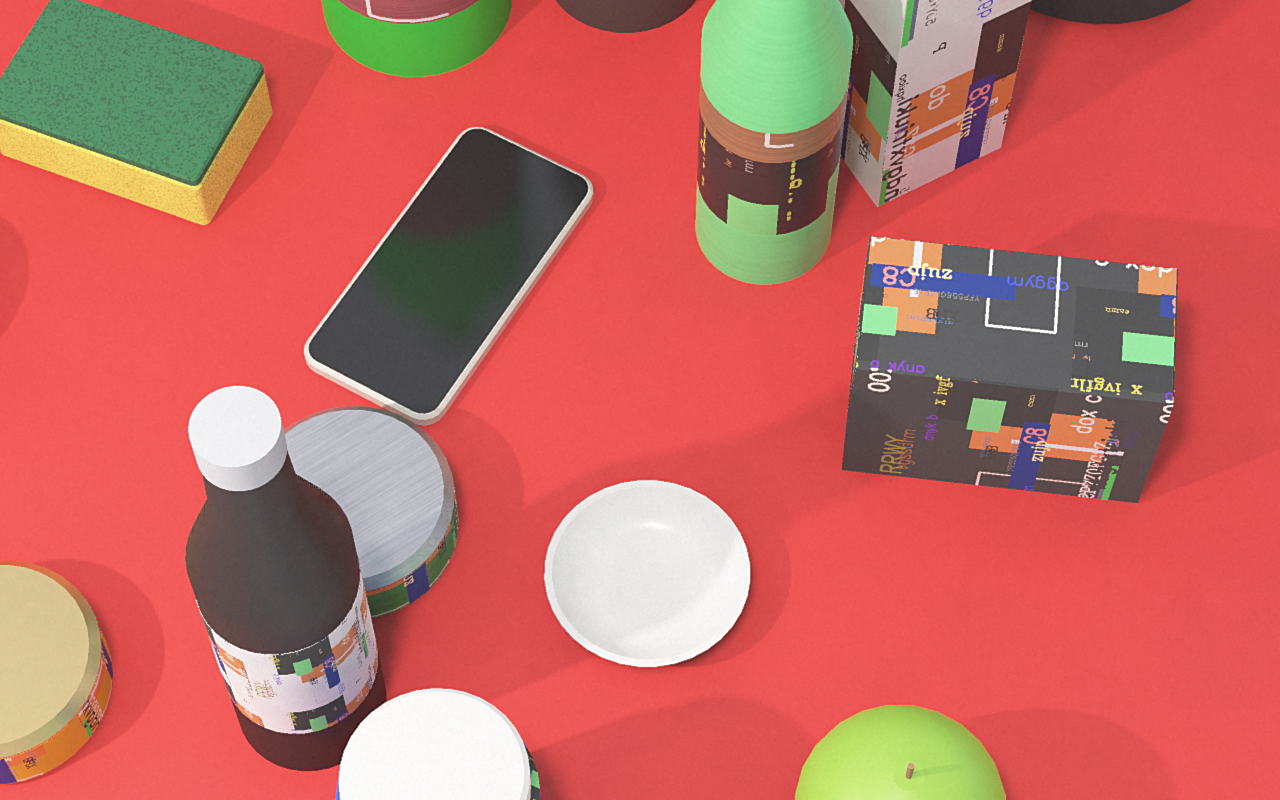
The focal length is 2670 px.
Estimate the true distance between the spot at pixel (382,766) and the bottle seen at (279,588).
75 mm
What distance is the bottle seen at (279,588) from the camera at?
921 mm
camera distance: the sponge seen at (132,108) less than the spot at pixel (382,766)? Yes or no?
no
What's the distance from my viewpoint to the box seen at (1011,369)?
1041 mm
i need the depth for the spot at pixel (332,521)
934 mm
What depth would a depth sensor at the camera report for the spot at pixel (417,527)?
1066 mm
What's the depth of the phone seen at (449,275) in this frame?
1155 mm
